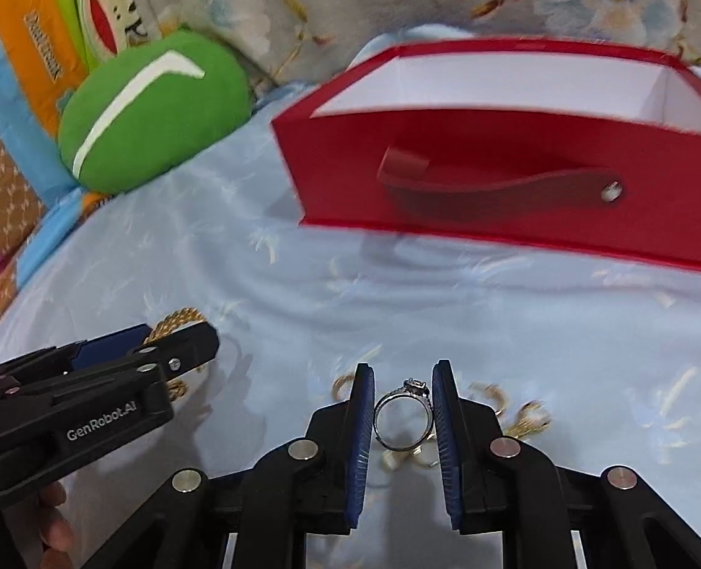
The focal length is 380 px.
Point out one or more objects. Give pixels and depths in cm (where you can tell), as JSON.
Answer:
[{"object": "silver ring", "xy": [404, 419]}, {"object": "open red box", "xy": [520, 156], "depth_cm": 18.8}]

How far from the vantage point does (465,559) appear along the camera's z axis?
0.376 feet

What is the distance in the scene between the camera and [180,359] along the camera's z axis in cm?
15.8

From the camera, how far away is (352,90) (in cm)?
34.2

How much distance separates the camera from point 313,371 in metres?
0.201

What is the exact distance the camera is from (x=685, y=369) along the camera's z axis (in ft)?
0.434

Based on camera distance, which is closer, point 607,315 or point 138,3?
point 607,315

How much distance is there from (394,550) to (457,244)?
0.610 ft

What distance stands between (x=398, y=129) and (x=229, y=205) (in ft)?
0.734

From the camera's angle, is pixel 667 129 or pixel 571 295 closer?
pixel 667 129

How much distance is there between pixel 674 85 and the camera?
0.790 ft

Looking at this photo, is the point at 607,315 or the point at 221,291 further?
the point at 221,291

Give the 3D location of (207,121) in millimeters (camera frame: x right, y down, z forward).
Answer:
(-235, -256, 545)

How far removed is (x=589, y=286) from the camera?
18.9 cm

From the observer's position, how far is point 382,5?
1.501ft

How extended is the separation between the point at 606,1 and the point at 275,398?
583 mm

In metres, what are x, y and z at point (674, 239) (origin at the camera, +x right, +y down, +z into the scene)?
(0.193, -0.028, 0.170)

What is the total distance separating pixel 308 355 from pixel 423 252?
0.100 meters
